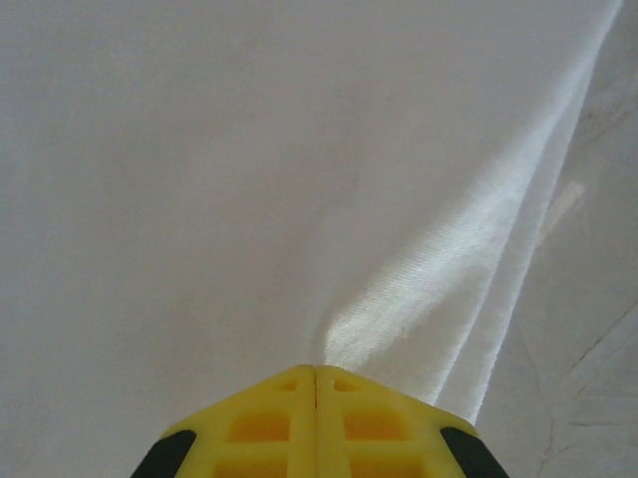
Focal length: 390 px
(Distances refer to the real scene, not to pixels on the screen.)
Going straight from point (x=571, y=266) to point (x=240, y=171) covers 0.101 m.
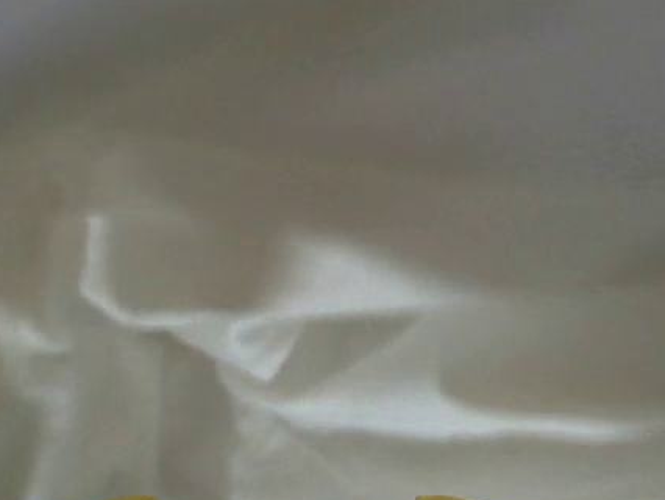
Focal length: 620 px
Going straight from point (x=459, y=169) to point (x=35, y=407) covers 0.199 m.
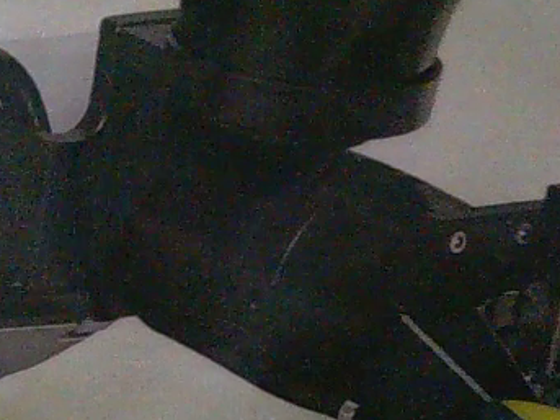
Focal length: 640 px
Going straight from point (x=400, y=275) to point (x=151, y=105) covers 0.042 m.
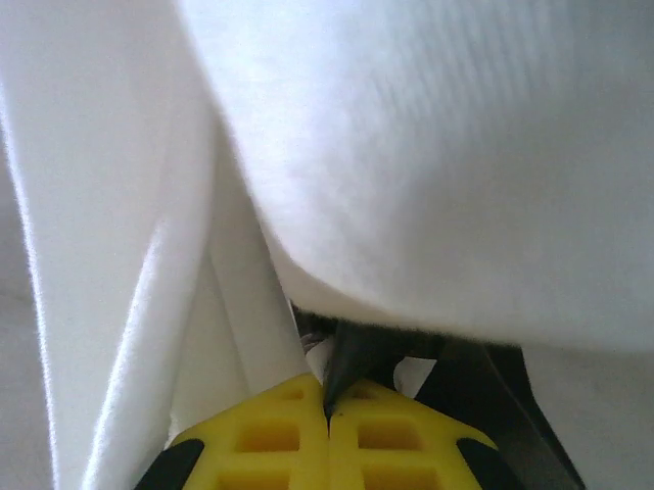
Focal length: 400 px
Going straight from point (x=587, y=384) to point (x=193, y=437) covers 0.182 m.
